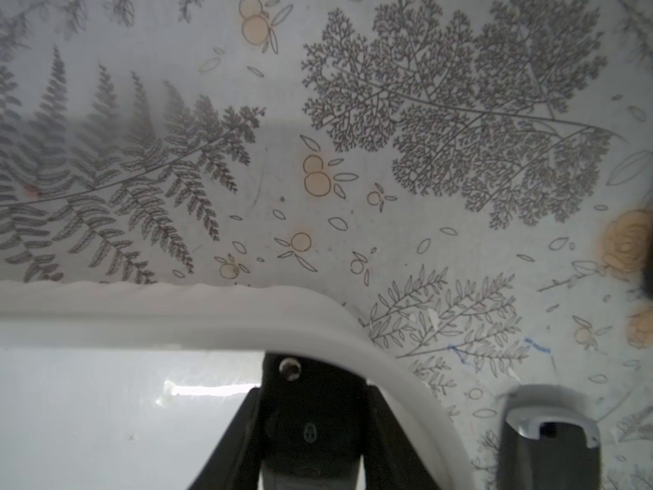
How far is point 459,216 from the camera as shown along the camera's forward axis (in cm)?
12.2

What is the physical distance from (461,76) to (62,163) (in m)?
0.167

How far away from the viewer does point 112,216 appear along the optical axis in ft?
0.367

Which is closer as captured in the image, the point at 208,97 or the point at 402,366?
the point at 208,97

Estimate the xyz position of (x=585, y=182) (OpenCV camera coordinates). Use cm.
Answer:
(11.1, -2.5, 12.4)

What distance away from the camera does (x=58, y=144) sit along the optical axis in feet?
0.349

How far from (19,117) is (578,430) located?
26.9cm

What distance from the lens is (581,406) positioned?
0.141 meters

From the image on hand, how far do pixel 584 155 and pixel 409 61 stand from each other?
84 mm

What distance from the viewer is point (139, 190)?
11.1 cm

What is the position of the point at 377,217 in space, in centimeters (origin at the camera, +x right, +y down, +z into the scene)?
(2.1, -1.1, 12.0)

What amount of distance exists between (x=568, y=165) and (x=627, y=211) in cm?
3.4

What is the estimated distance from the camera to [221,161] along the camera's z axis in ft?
0.368

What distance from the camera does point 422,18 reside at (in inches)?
4.32

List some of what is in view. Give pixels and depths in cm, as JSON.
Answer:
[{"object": "black car key", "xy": [309, 428], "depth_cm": 7.9}]

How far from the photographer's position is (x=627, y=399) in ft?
0.466

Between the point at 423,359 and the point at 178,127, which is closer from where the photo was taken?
the point at 178,127

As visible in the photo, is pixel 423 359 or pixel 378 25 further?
pixel 423 359
